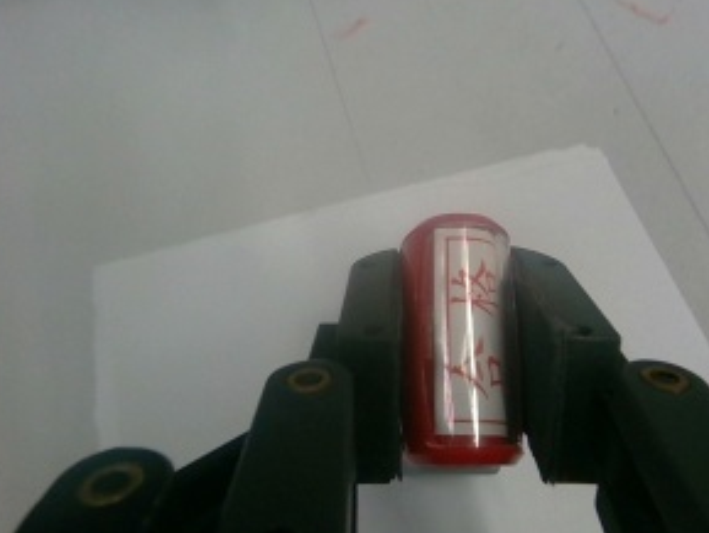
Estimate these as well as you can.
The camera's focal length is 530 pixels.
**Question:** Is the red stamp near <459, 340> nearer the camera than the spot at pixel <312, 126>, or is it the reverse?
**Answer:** the red stamp near <459, 340>

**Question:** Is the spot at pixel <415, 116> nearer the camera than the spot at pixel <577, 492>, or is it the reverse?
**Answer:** the spot at pixel <577, 492>

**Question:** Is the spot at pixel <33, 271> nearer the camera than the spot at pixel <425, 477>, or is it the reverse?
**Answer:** the spot at pixel <425, 477>

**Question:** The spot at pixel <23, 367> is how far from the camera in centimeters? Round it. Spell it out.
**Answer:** fourteen centimetres

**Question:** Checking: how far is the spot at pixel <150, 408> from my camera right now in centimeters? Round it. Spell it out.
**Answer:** fourteen centimetres

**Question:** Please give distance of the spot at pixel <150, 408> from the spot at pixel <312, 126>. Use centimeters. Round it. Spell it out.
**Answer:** nine centimetres

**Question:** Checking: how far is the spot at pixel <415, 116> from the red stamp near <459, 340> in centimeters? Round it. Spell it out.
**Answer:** ten centimetres

